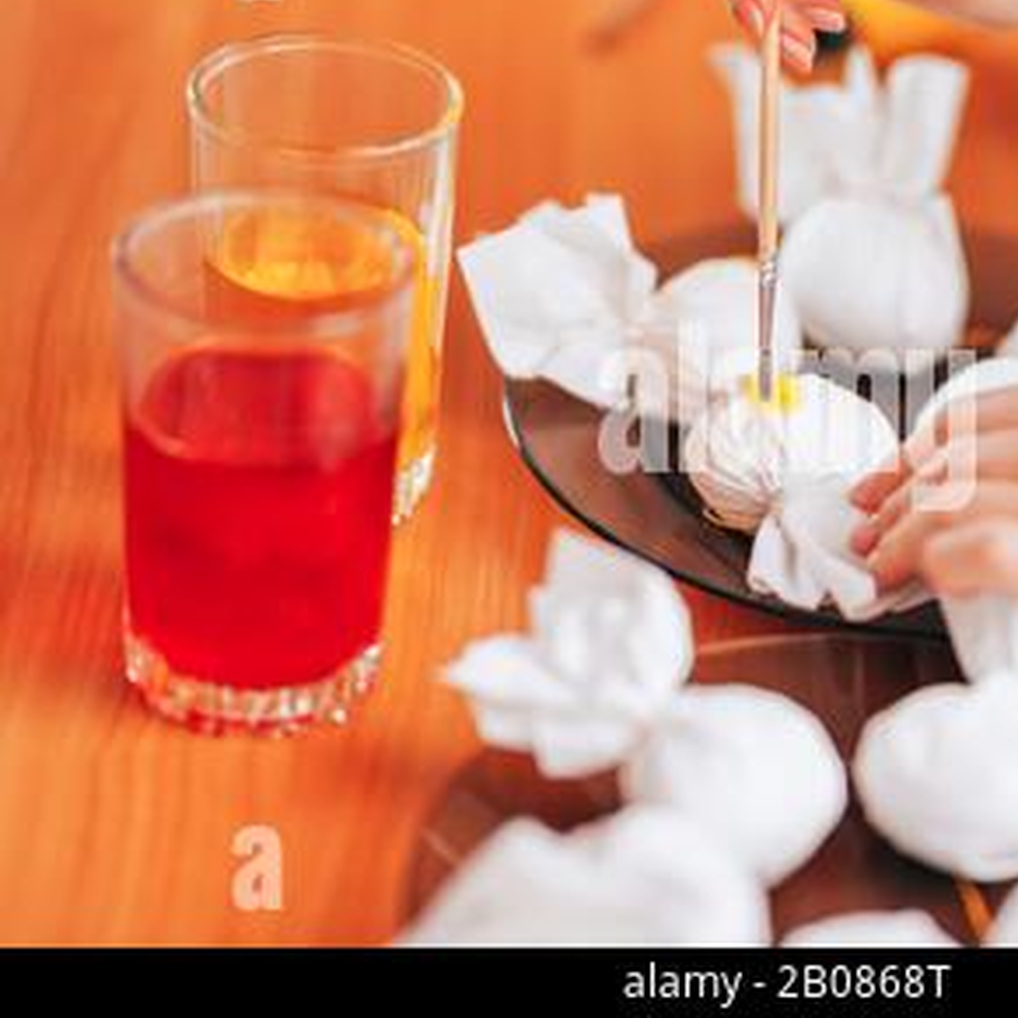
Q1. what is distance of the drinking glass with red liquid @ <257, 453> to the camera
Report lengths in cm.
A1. 80.1 cm.

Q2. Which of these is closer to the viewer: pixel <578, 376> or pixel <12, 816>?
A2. Pixel <12, 816>.

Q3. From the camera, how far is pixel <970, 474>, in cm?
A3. 86.2 cm.

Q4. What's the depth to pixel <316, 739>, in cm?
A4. 84.5 cm.

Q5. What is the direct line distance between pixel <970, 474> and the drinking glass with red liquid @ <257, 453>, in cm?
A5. 17.0 cm.

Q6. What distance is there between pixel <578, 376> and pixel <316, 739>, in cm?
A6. 14.4 cm.

